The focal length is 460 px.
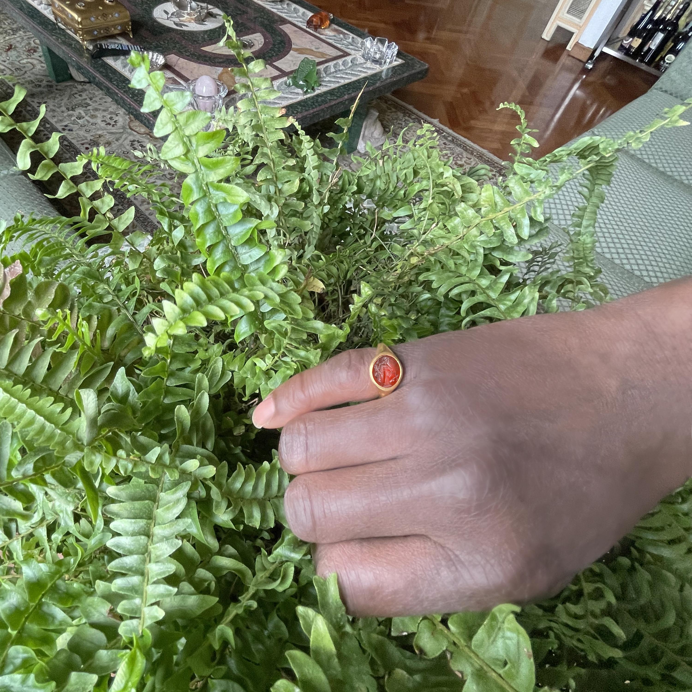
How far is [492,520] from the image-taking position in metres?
0.30

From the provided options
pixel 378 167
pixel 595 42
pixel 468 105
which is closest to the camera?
pixel 378 167

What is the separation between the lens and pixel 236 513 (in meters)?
0.36

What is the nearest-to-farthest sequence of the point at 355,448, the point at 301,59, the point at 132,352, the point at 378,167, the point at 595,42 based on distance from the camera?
the point at 355,448 → the point at 132,352 → the point at 378,167 → the point at 301,59 → the point at 595,42

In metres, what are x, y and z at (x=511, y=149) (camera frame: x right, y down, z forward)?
(0.94, -1.12, 2.63)

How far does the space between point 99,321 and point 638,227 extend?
1.38m

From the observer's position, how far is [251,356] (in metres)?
0.46

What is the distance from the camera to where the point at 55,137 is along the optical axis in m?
0.46

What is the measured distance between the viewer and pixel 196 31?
6.70 feet

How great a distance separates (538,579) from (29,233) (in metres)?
0.63

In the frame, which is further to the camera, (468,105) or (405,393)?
(468,105)

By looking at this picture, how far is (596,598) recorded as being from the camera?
15.7 inches

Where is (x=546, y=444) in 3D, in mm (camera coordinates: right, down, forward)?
(143, 71, 331)

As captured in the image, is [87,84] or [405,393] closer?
[405,393]

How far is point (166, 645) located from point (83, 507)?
5.7 inches

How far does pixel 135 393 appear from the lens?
375mm

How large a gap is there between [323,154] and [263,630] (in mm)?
526

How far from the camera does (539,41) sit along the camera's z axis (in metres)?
3.73

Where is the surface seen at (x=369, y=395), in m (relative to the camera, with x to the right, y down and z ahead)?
(0.02, 0.04, 0.35)

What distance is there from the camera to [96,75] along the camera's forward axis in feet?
5.53

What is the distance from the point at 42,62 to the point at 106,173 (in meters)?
2.72

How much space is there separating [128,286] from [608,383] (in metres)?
0.46

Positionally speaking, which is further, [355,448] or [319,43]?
[319,43]
